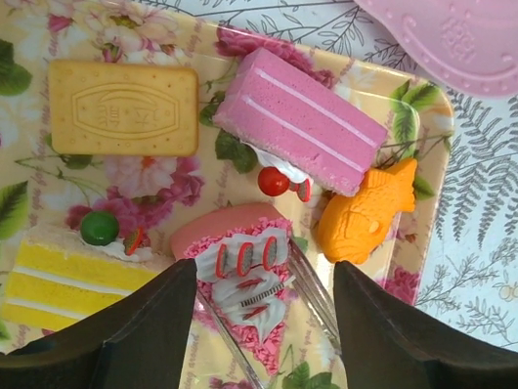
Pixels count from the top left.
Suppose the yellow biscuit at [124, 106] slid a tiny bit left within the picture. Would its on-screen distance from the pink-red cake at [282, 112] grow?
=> yes
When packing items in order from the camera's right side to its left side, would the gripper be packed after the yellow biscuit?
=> no
